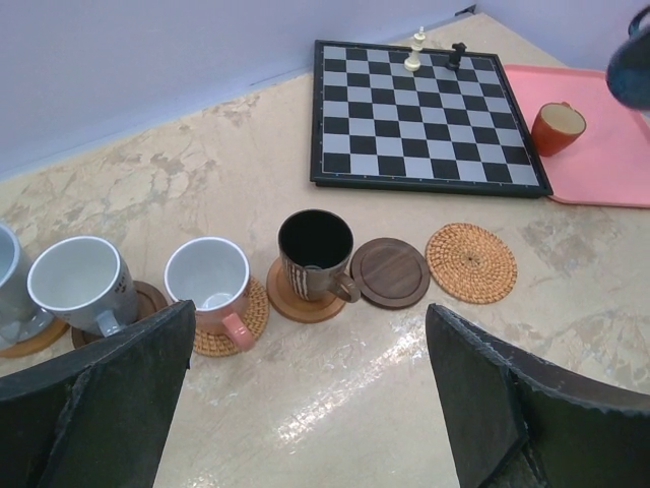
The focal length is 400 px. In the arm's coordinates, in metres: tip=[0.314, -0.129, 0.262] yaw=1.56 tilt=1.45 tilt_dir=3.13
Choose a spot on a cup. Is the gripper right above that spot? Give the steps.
Cup: pixel (208, 269)
Where the gripper would land: (306, 433)
Gap right in the image ≈ -0.094 m
Gap up in the image ≈ 0.127 m
Image right, in the arm's axes = (cos(yaw), sin(yaw)) = (cos(1.56), sin(1.56)) = (0.011, 1.000)
Image up, in the arm's axes = (-sin(yaw), cos(yaw)) = (-1.000, 0.011)
Move = gap right × image right + gap up × image up = -0.094 × (0.011, 1.000) + 0.127 × (-1.000, 0.011) = (-0.128, -0.093) m
Target = tip + move = (0.314, -0.129) + (-0.128, -0.093) = (0.186, -0.222) m
Length of the move = √((-0.128)² + (-0.093)²) = 0.158 m
Lined up (within 0.02 m)? 0.158 ≥ 0.02, so no
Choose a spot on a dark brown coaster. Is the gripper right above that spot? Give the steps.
Dark brown coaster: pixel (152, 300)
Where the gripper would land: (306, 433)
Gap right in the image ≈ -0.160 m
Gap up in the image ≈ 0.120 m
Image right, in the arm's axes = (cos(yaw), sin(yaw)) = (cos(1.56), sin(1.56)) = (0.011, 1.000)
Image up, in the arm's axes = (-sin(yaw), cos(yaw)) = (-1.000, 0.011)
Move = gap right × image right + gap up × image up = -0.160 × (0.011, 1.000) + 0.120 × (-1.000, 0.011) = (-0.122, -0.159) m
Target = tip + move = (0.314, -0.129) + (-0.122, -0.159) = (0.192, -0.288) m
Length of the move = √((-0.122)² + (-0.159)²) = 0.200 m
Lined up (within 0.02 m)? 0.200 ≥ 0.02, so no
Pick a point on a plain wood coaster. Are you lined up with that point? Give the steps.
Plain wood coaster: pixel (389, 269)
Where the gripper would land: (306, 433)
Gap right in the image ≈ 0.087 m
Gap up in the image ≈ 0.168 m
Image right, in the arm's axes = (cos(yaw), sin(yaw)) = (cos(1.56), sin(1.56)) = (0.011, 1.000)
Image up, in the arm's axes = (-sin(yaw), cos(yaw)) = (-1.000, 0.011)
Move = gap right × image right + gap up × image up = 0.087 × (0.011, 1.000) + 0.168 × (-1.000, 0.011) = (-0.167, 0.089) m
Target = tip + move = (0.314, -0.129) + (-0.167, 0.089) = (0.147, -0.040) m
Length of the move = √((-0.167)² + 0.089²) = 0.189 m
Lined up (within 0.02 m)? 0.189 ≥ 0.02, so no
